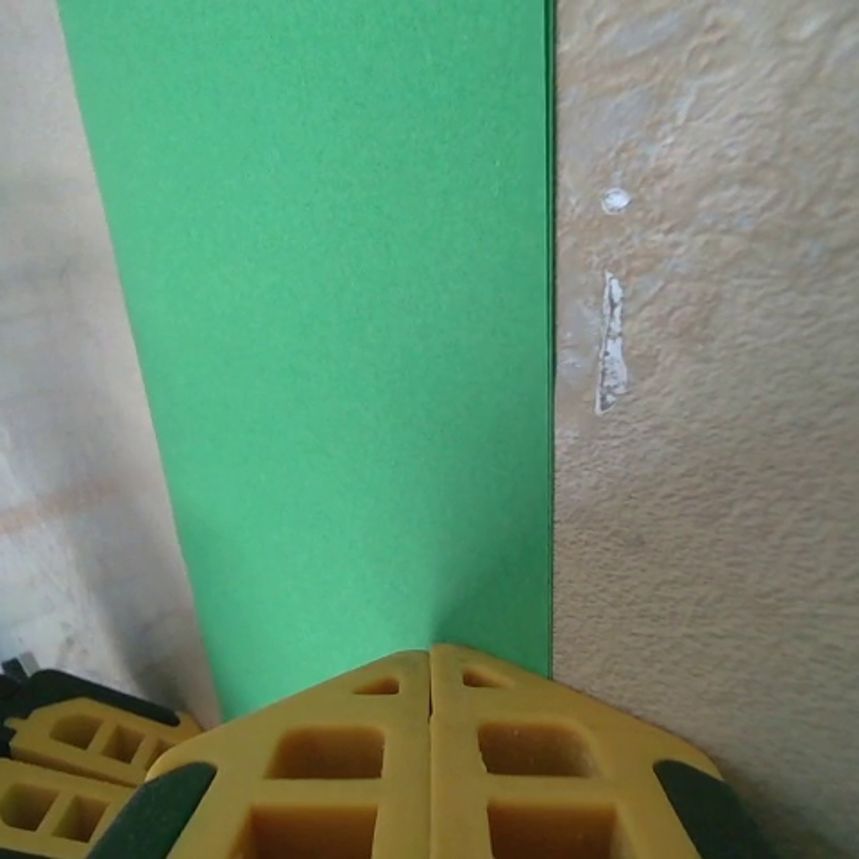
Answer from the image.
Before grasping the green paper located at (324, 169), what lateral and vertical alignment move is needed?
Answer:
The horizontal and vertical correction to target the green paper located at (324, 169) is 1.3 cm left and 6.2 cm up.
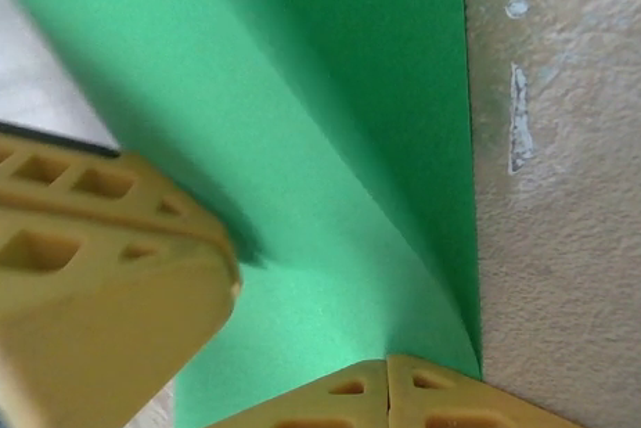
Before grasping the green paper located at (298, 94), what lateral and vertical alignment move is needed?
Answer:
The horizontal and vertical correction to target the green paper located at (298, 94) is 1.5 cm left and 4.7 cm up.
